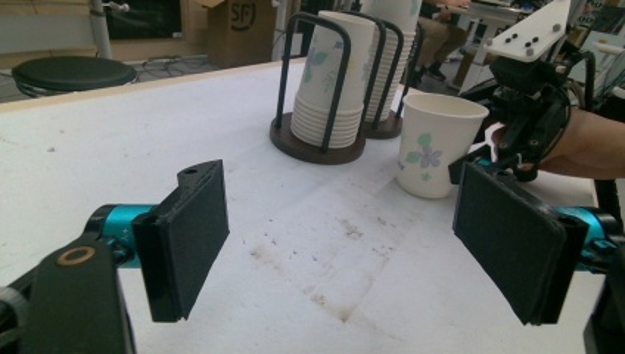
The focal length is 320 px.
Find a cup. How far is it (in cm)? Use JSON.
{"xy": [444, 118], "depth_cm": 26.2}
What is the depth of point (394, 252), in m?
0.234
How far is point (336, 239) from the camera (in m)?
0.236
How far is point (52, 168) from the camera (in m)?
0.249
